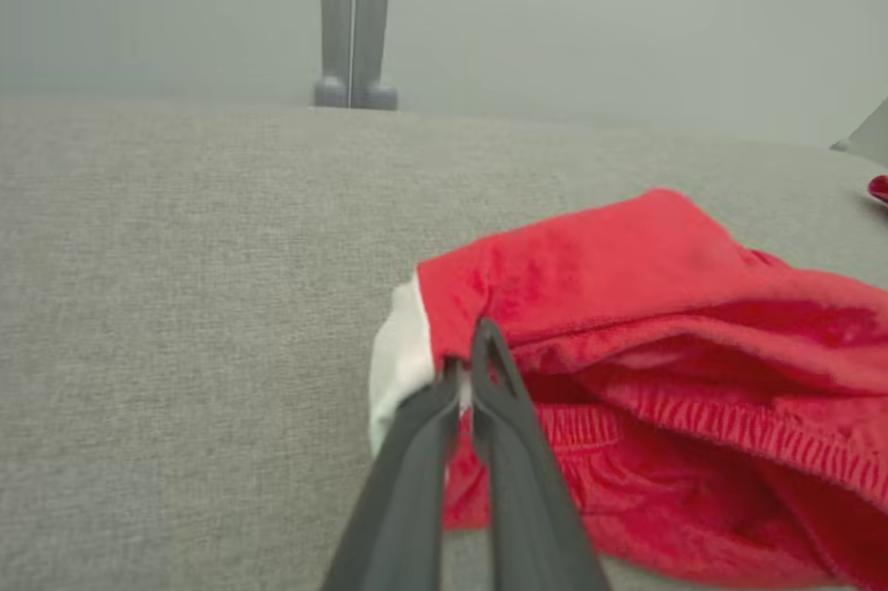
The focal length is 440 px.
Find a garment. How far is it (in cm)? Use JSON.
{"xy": [810, 464], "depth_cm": 11.9}
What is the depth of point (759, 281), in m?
0.13
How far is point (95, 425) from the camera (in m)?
0.14
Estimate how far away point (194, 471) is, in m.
0.14
